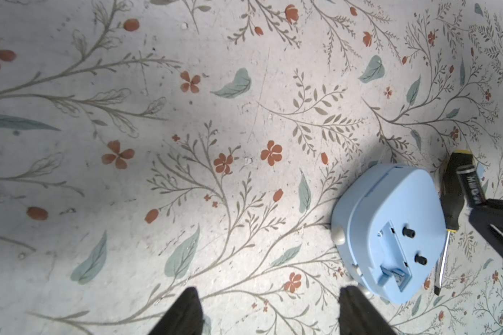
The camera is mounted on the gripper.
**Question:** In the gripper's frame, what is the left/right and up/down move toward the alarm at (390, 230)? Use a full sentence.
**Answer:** The alignment correction needed for the alarm at (390, 230) in the gripper frame is 9.1 cm to the right and 3.5 cm down.

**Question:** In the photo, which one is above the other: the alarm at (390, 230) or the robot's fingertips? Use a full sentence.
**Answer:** The alarm at (390, 230) appears above the robot's fingertips in the photo.

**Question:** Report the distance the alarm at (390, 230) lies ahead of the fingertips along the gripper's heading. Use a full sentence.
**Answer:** In the gripper's forward direction, the gap from the tips to the alarm at (390, 230) measures 7.6 cm.

